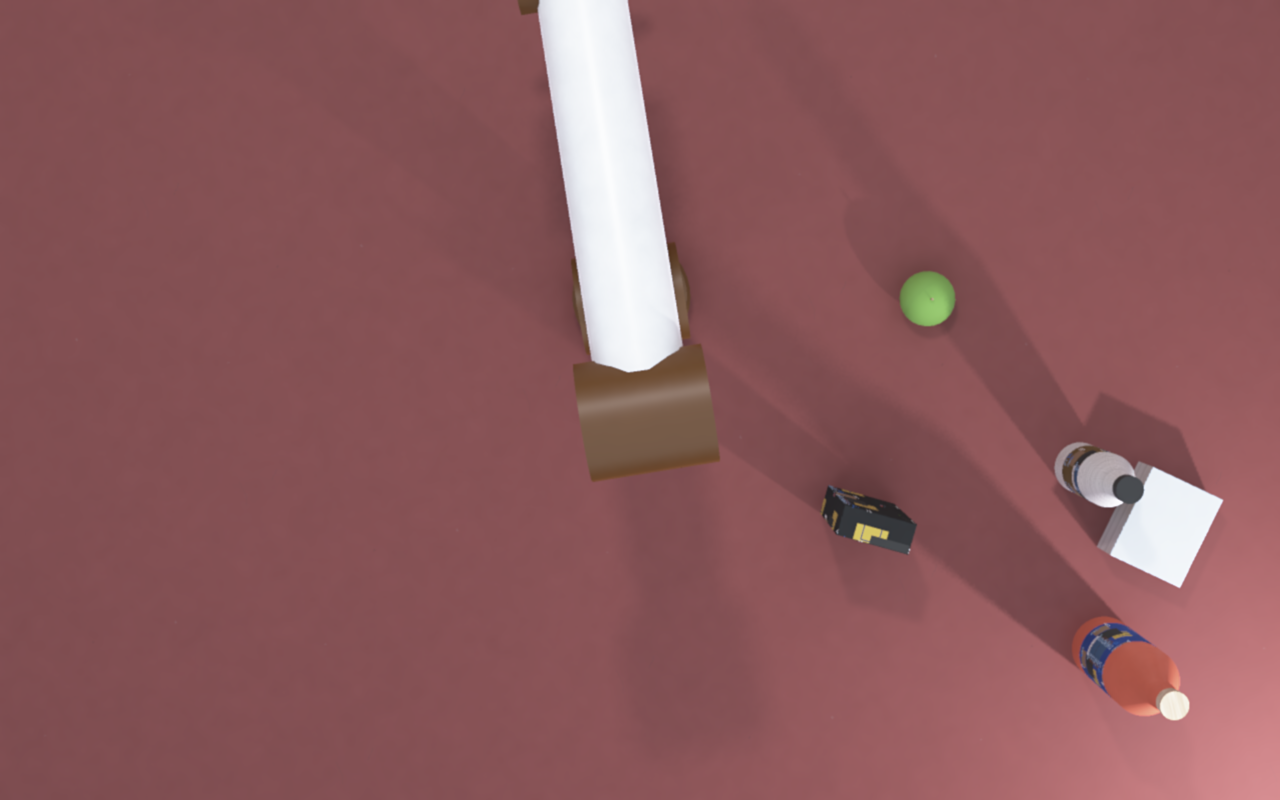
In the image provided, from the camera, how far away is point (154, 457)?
88.36 inches

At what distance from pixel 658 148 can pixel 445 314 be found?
12.54 inches

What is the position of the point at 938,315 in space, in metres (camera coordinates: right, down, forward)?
(0.345, -0.098, 2.181)

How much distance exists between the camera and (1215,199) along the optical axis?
2.224 m

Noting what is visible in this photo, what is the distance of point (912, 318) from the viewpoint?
2.192 metres

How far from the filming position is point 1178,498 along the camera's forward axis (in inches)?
86.01

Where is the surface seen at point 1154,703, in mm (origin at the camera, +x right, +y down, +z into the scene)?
(542, 319, 1987)

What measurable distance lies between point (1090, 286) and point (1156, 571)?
0.342 metres

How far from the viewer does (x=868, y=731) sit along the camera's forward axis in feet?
7.440

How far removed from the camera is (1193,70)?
7.264ft

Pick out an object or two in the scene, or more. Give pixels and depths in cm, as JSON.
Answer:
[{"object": "bottle", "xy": [1129, 668], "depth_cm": 205.5}]

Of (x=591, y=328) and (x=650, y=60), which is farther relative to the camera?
(x=650, y=60)

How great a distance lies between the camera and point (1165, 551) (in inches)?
86.17

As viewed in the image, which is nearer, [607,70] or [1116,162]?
[607,70]

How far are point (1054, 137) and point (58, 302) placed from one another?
1191 mm

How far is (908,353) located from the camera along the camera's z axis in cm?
223.7

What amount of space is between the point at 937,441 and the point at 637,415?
2.397 ft
